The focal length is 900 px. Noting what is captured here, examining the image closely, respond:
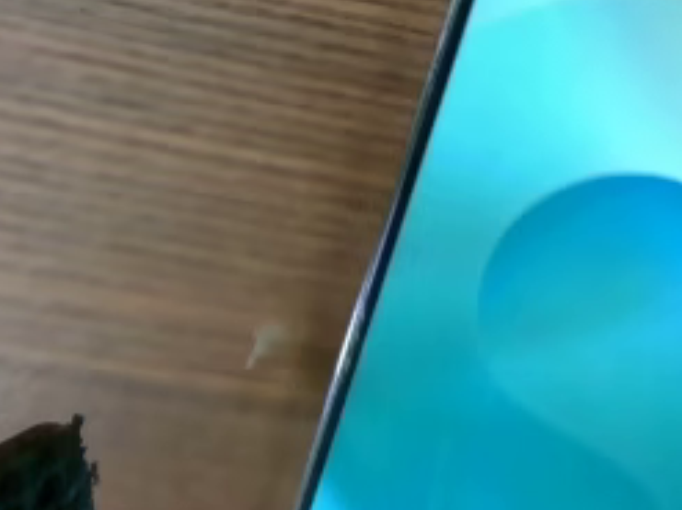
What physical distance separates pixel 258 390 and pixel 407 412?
0.081 ft

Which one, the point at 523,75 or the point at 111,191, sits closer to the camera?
the point at 523,75

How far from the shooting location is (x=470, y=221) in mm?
121

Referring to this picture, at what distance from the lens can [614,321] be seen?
0.406 ft

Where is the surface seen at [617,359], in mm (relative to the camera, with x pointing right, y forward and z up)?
(40, 126, -15)

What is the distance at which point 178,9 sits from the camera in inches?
4.80

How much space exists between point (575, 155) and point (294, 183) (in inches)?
1.59

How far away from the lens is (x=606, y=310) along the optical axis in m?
0.123

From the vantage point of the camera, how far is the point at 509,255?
0.122 m

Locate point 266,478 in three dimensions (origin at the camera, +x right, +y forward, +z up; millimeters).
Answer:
(-11, 154, -36)

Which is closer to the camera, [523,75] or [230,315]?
[523,75]

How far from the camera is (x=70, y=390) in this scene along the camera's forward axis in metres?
0.150

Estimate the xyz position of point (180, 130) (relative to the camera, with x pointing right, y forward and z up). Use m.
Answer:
(-0.021, 0.129, 0.017)

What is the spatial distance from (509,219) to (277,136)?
0.034 meters

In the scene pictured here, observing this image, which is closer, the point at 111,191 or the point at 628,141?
the point at 628,141

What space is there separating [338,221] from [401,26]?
30mm

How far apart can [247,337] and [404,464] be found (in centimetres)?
3.1

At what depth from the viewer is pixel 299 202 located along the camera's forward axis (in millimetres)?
132

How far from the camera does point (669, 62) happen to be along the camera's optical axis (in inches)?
4.20

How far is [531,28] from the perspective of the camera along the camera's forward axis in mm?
108

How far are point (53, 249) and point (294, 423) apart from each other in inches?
1.74
